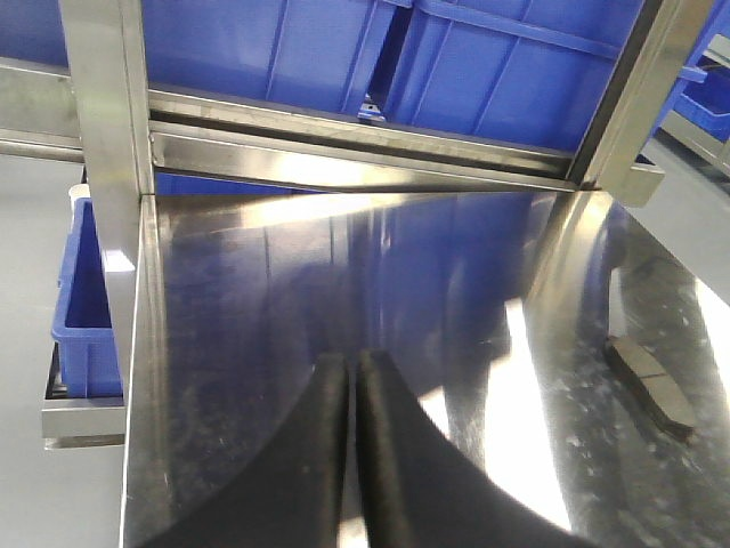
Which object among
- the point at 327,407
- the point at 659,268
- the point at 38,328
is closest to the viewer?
the point at 327,407

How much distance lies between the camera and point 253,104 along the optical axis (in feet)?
2.137

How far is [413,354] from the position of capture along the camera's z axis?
489mm

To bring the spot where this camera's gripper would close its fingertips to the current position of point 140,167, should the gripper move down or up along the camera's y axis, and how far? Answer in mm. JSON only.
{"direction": "up", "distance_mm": 116}

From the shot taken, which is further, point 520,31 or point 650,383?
point 520,31

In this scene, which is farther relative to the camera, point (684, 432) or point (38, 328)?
point (38, 328)

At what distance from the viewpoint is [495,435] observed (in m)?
0.434

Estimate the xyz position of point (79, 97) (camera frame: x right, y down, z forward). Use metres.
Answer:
(-0.254, -0.142, 0.529)

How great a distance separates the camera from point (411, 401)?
0.307ft

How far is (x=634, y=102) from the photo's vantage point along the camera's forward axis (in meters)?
0.715

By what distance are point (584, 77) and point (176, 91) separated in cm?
54.3

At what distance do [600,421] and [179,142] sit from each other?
482 mm

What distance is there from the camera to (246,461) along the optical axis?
1.268ft

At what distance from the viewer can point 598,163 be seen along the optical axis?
77.0 cm

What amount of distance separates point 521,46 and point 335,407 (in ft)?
2.410

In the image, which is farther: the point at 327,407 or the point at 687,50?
the point at 687,50

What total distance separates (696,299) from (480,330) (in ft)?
0.902

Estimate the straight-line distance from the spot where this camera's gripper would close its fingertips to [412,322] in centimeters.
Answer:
40.6

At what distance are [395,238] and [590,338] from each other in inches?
8.77

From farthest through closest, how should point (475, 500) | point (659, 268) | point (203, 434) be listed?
point (659, 268) → point (203, 434) → point (475, 500)

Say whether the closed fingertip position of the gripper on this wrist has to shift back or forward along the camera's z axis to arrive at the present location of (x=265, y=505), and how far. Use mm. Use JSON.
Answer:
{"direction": "back", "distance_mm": 56}

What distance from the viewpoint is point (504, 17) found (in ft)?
2.286

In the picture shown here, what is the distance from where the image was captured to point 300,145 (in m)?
0.662

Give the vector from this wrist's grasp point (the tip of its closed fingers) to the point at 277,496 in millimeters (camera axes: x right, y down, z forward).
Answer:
(-9, -1, -53)

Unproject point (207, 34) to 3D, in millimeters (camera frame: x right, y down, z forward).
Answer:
(-160, -238, 628)

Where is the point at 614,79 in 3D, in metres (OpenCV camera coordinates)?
(0.332, -0.215, 0.716)

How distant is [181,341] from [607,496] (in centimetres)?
34.3
